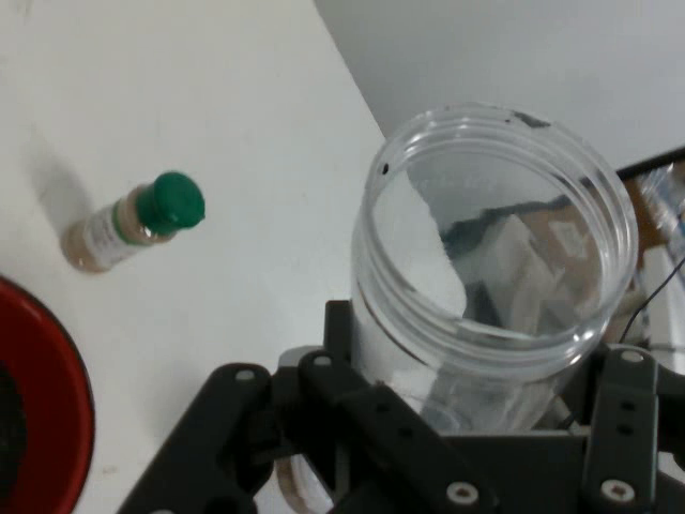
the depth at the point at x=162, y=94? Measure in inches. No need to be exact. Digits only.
22
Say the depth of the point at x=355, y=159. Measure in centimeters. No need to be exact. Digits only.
78
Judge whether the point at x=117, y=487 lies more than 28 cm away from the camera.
Yes.
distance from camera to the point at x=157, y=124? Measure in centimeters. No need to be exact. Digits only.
54
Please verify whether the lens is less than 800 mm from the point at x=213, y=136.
Yes.
